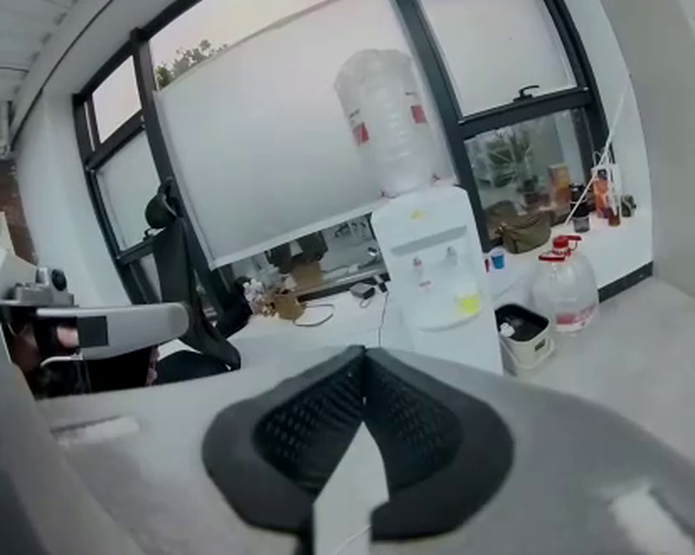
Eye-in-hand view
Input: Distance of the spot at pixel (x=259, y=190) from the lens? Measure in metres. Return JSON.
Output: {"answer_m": 1.397}
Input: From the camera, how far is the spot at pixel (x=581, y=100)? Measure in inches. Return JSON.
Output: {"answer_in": 33.8}
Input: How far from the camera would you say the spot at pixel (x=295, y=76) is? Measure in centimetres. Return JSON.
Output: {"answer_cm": 109.8}
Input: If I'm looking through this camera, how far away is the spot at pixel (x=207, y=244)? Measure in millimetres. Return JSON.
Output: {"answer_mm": 1613}
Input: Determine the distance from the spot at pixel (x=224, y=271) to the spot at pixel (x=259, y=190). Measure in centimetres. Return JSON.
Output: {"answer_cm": 66.2}
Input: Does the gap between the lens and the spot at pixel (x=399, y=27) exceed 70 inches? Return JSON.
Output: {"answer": false}
